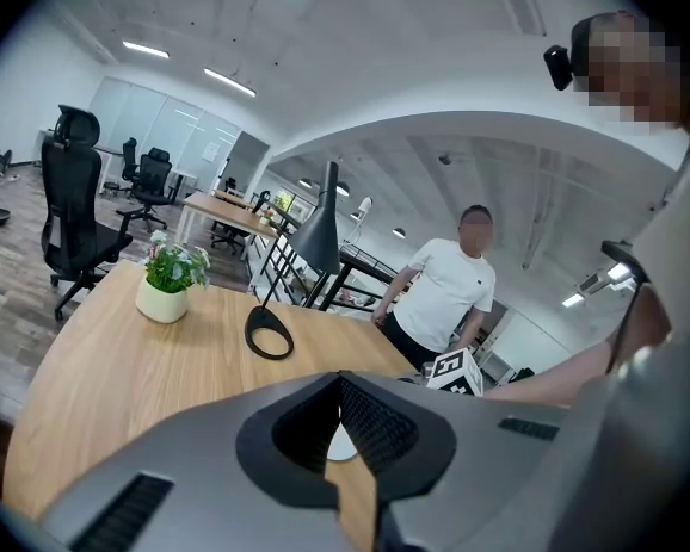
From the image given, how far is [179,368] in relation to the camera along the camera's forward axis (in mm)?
245

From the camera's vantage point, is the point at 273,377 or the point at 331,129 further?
the point at 331,129

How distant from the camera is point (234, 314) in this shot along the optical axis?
485 mm

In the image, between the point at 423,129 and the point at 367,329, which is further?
the point at 423,129

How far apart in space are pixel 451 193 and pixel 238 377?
4609 mm

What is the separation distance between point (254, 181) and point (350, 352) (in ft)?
16.79

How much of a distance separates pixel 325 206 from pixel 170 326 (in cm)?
47.1

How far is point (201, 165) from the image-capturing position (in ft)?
10.70

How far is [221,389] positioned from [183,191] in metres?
5.37

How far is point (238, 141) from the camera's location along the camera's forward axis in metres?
3.58

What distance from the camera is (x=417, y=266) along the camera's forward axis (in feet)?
3.46

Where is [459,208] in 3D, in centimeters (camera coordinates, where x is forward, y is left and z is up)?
(382.6, -273.5, 162.9)

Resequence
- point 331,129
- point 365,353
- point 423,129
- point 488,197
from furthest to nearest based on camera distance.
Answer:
point 488,197 > point 331,129 > point 423,129 > point 365,353

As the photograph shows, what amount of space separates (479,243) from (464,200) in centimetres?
355.9

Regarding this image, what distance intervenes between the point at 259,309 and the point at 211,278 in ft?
5.57

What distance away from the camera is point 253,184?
164.98 inches

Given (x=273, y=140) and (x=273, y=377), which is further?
(x=273, y=140)

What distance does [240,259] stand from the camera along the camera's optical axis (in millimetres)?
2554

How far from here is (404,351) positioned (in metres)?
1.01

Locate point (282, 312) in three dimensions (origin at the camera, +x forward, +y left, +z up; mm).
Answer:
(647, 236, -140)

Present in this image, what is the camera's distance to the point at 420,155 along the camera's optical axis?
9.780 feet

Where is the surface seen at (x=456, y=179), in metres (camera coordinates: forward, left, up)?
(3.003, -2.186, 1.882)

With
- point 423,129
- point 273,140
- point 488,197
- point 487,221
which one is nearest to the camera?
point 487,221
